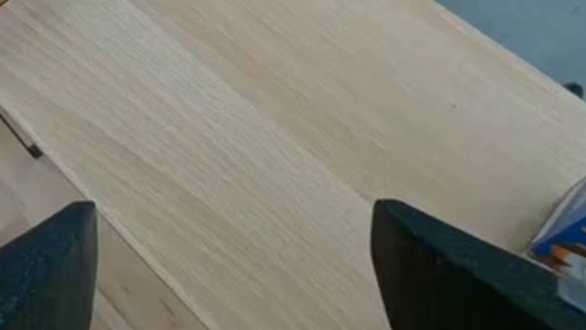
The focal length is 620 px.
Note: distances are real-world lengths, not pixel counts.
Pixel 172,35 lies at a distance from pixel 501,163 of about 169 mm.
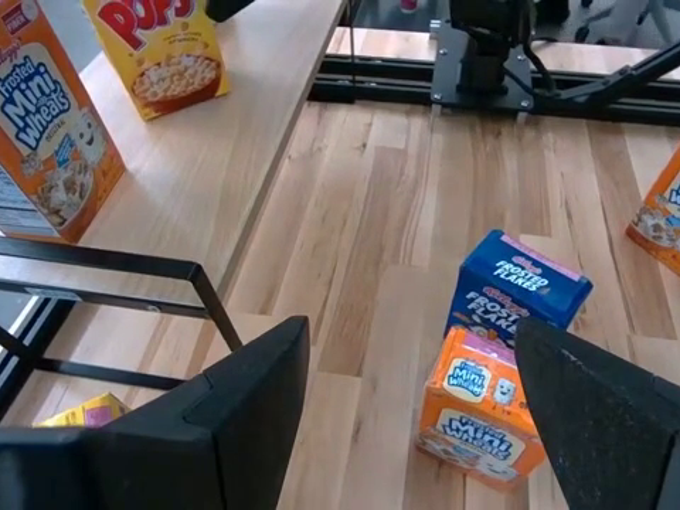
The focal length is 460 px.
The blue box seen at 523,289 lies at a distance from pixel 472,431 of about 90 mm.
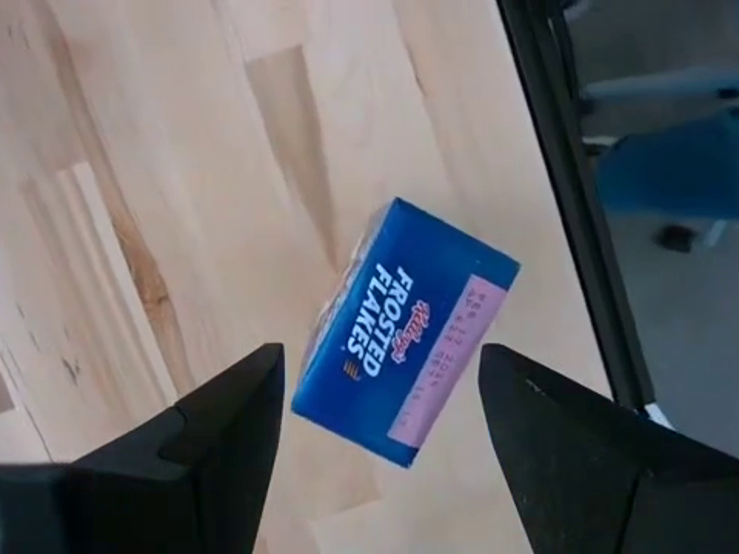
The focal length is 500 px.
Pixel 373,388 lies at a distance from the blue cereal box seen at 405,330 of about 20 mm.
